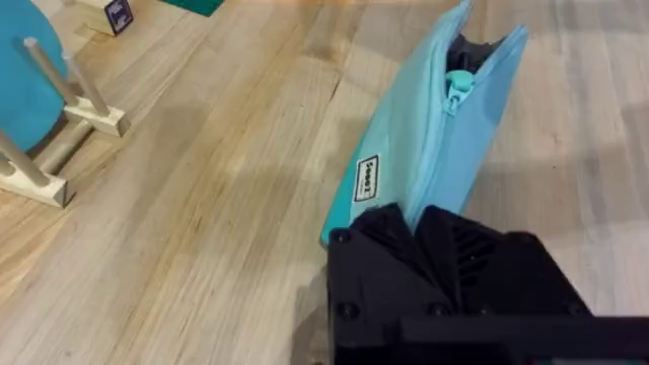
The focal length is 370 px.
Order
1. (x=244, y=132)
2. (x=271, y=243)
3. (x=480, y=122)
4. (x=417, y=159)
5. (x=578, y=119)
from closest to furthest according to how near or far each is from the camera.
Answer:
(x=417, y=159)
(x=480, y=122)
(x=271, y=243)
(x=244, y=132)
(x=578, y=119)

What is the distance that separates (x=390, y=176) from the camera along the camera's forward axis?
0.227 metres

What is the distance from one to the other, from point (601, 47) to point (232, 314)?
0.498 m

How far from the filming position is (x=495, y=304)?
0.439ft

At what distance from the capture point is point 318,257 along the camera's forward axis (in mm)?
257

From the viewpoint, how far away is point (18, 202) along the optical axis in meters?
0.252

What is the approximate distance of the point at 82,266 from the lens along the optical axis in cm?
23.5

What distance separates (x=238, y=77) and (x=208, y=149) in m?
0.084

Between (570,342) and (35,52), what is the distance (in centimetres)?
31.3

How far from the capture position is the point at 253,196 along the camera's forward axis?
0.904 feet

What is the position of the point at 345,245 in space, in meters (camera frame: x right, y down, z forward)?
(0.010, 0.025, 0.154)

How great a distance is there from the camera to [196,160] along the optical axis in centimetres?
28.5

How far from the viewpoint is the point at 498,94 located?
23.7cm

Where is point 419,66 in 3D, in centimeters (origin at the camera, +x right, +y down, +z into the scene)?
(6.2, -7.6, 23.4)

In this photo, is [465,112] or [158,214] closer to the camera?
[465,112]

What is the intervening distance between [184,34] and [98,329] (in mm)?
270

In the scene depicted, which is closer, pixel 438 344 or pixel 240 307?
pixel 438 344
